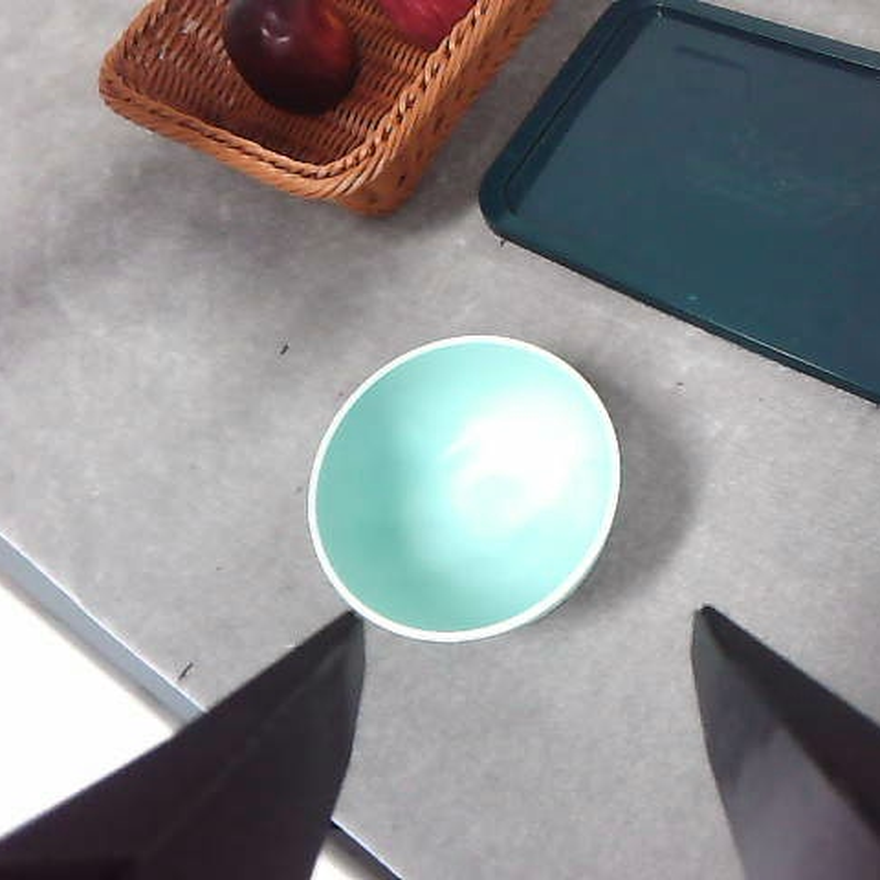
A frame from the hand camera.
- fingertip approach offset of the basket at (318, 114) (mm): 390
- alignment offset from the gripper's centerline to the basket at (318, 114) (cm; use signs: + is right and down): [-11, -7]
